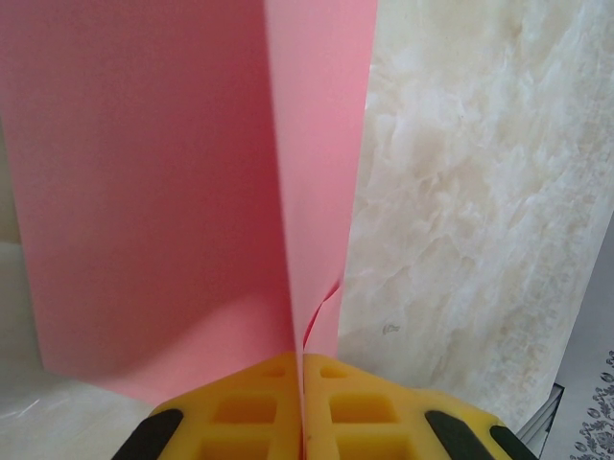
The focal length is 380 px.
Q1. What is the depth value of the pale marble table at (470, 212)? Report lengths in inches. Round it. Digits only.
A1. 8

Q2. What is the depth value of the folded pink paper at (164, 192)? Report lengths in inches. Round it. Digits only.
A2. 3

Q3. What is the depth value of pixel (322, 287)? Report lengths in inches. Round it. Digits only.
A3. 5

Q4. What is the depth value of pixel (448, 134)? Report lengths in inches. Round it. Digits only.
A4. 6

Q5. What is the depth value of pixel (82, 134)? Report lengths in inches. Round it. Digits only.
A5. 3

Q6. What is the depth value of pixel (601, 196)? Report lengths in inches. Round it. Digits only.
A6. 15

